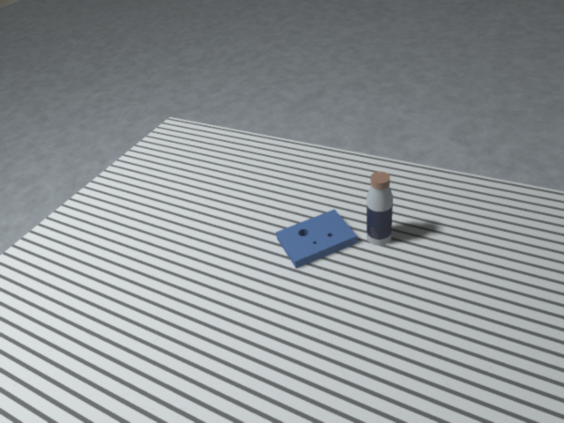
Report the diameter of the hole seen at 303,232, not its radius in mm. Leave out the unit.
18
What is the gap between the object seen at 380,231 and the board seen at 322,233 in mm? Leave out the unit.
19
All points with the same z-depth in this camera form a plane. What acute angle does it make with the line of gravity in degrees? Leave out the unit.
41
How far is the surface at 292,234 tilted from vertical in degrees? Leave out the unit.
90
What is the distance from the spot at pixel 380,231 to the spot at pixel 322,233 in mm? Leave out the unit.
100
